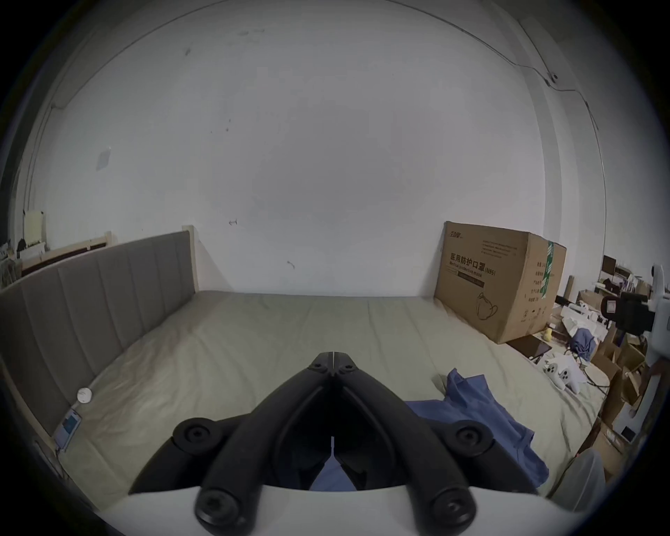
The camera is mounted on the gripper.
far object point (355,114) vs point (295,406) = point (355,114)
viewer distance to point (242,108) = 0.809 metres
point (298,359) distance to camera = 0.573 metres
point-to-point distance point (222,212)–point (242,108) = 0.638 metres
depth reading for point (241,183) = 0.932 metres
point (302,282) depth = 1.107 metres
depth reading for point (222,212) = 0.957 metres
